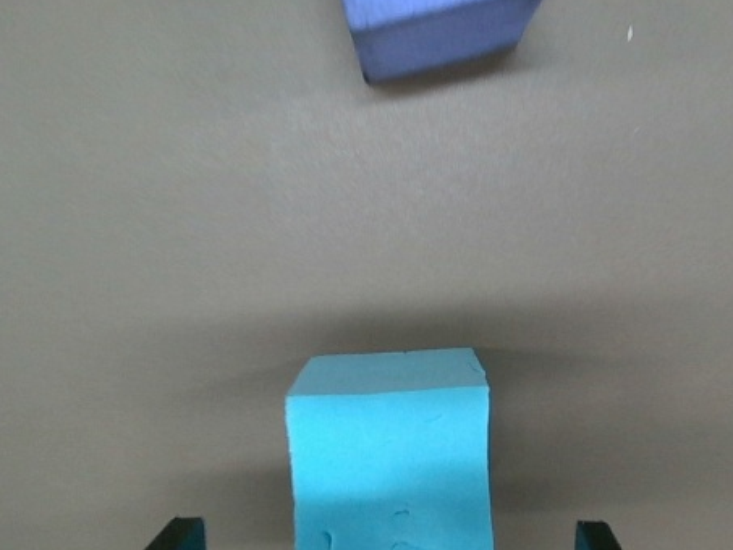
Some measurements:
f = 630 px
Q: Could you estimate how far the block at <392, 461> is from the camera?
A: about 0.184 m
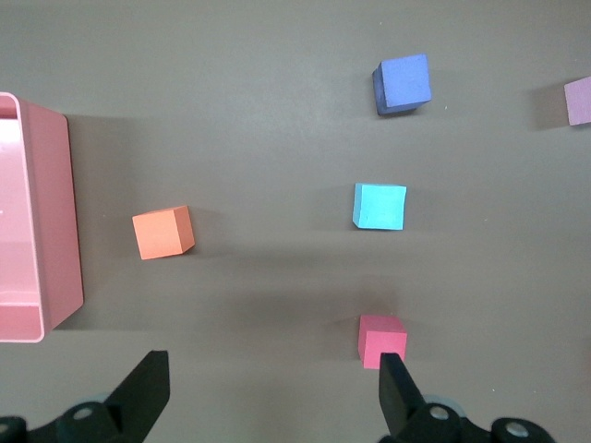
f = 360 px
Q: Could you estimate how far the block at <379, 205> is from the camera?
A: about 0.481 m
